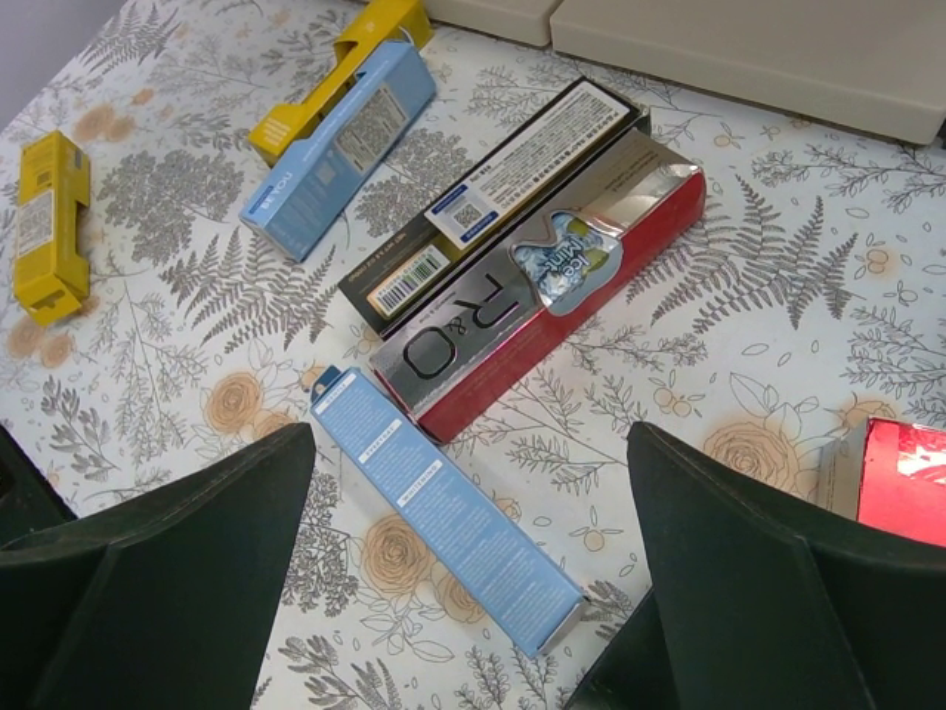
Scanning this image left to right, as in English, would you reach the fern-printed table cover near (787, 321) after or before the centre? Answer in JSON.
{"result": "after"}
If the yellow carton near (50, 272) slid sideways at a constant speed, which way, left or right, would get it out of the photo later? Answer in JSON.
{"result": "right"}
